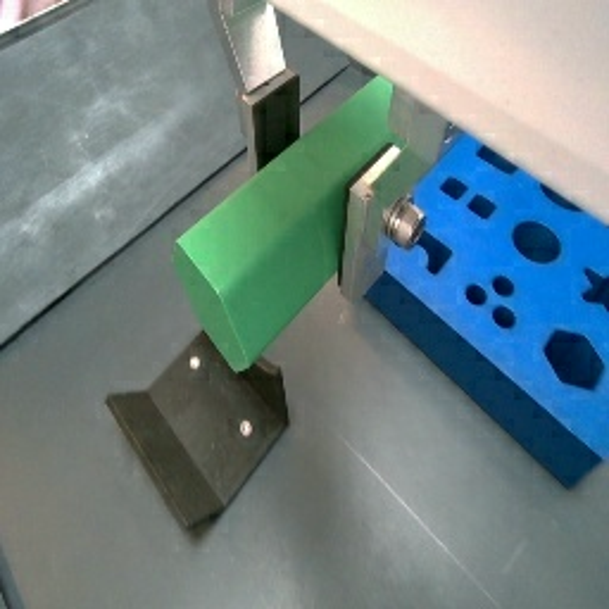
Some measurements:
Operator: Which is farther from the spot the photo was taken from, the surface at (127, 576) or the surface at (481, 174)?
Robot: the surface at (481, 174)
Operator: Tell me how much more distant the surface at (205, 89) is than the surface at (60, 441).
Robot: about 16.1 cm
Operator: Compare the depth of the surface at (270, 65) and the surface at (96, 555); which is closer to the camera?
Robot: the surface at (270, 65)
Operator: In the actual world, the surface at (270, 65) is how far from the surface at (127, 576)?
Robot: about 30.0 cm
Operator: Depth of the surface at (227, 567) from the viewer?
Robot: about 28.5 cm
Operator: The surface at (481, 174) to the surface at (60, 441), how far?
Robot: about 47.0 cm
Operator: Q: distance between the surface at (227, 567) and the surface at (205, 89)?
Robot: about 43.9 cm
